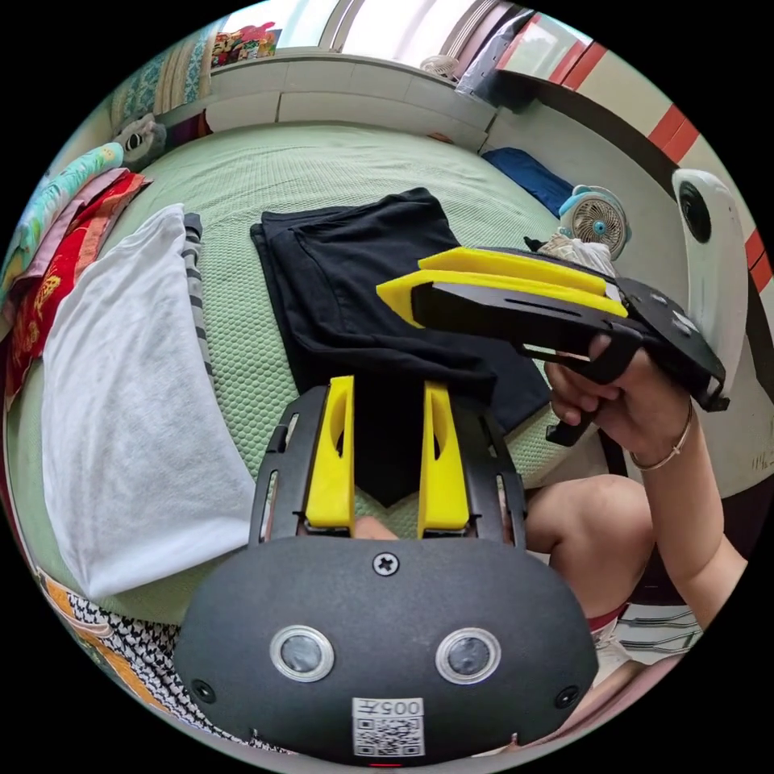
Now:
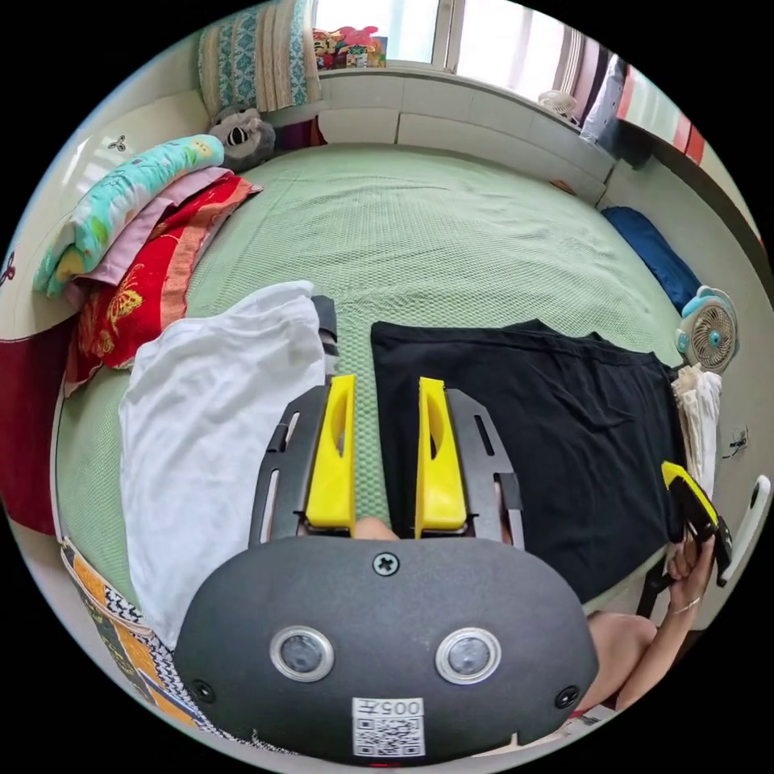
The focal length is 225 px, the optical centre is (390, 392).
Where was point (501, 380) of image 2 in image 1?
[343, 242]
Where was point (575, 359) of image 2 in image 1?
[422, 228]
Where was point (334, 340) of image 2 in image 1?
[198, 236]
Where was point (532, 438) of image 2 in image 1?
[381, 277]
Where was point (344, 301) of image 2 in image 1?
[212, 223]
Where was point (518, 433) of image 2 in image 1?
[365, 273]
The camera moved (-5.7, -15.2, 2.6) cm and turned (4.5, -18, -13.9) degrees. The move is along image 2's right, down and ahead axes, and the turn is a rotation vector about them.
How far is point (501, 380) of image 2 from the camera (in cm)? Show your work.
Match in image 1: (343, 242)
Lens distortion: too large to triangulate
Depth ≈ 22.7 cm
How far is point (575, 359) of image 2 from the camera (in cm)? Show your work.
Match in image 1: (422, 228)
Lens distortion: too large to triangulate
Depth ≈ 24.1 cm
